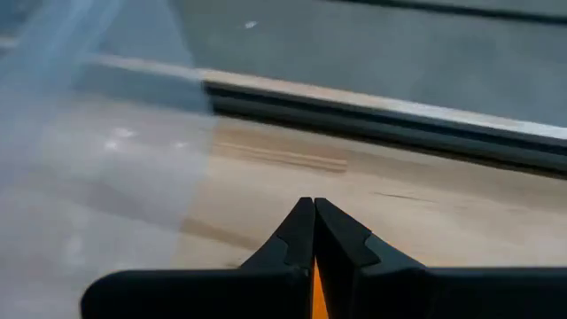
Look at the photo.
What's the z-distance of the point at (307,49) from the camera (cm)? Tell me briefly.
Its depth is about 117.8cm.
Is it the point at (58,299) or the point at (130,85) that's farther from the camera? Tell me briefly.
The farther one is the point at (130,85).
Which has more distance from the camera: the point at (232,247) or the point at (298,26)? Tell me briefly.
The point at (298,26) lies farther out.
